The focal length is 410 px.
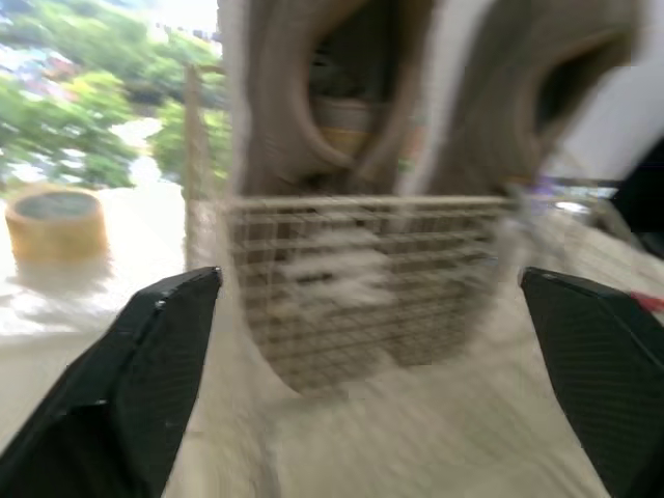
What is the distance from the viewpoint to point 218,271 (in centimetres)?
10.3

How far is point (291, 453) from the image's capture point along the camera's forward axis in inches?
9.50

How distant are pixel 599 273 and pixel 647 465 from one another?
1.774 feet

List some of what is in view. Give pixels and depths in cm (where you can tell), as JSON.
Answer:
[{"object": "basket", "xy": [363, 281]}, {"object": "tape roll", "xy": [57, 218], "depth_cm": 34.0}]

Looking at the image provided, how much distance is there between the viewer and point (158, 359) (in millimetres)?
67

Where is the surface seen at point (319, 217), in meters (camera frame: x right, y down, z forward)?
(-0.006, -0.014, 0.174)

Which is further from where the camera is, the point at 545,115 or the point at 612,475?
the point at 545,115

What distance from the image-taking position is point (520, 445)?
0.899ft

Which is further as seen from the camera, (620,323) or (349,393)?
(349,393)

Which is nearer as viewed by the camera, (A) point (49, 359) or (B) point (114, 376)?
(B) point (114, 376)

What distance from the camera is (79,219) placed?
0.35 metres

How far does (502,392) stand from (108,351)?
0.31 metres

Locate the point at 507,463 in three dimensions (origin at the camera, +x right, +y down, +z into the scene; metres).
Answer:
(0.112, 0.137, 0.262)

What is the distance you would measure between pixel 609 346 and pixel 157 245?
39.3 centimetres

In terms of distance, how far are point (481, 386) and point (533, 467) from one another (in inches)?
2.55

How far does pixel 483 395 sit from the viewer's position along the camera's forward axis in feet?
1.00

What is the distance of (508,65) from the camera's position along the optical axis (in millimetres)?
190

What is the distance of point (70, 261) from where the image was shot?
349 millimetres
